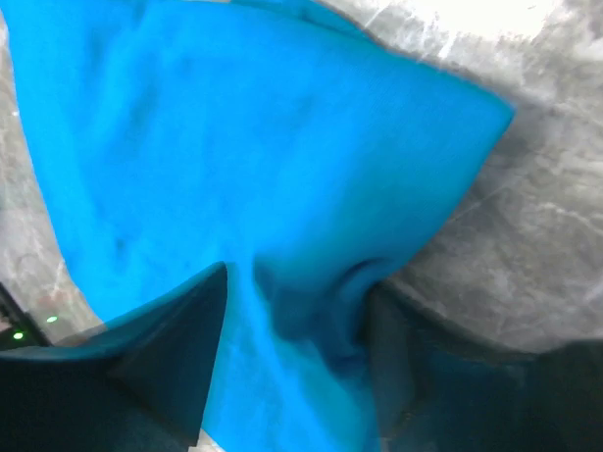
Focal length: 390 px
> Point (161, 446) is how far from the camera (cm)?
~8.5 cm
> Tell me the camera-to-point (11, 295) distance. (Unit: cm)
~56.4 cm
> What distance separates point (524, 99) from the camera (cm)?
~9.8 cm
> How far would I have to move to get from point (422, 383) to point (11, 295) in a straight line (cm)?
~67.2 cm
